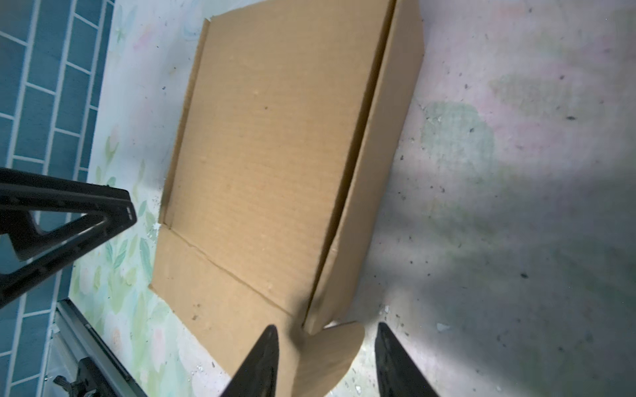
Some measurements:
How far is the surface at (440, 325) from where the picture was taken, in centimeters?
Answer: around 12.0 centimeters
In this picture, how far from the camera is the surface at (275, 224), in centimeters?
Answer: around 11.4 centimeters
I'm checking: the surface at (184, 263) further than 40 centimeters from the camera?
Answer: nope
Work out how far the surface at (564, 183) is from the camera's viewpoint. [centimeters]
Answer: around 10.1 centimeters
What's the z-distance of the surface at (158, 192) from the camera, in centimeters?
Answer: around 29.3 centimeters
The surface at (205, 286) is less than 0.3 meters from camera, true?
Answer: yep
